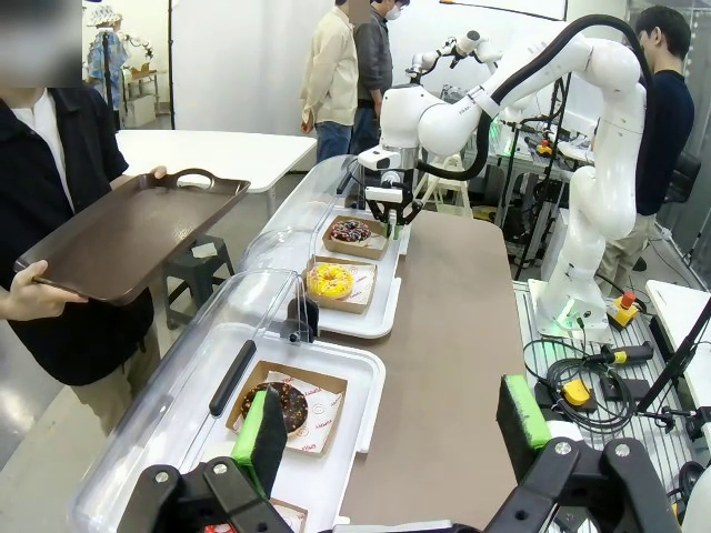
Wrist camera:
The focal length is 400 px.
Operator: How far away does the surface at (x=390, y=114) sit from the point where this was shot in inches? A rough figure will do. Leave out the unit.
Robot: 31
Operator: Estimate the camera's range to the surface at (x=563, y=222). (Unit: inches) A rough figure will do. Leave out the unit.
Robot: 85
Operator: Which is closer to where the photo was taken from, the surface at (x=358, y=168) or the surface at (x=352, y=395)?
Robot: surface at (x=352, y=395)
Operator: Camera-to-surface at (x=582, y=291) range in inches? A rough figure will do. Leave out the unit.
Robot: 36
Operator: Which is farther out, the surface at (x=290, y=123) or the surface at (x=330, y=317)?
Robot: surface at (x=290, y=123)
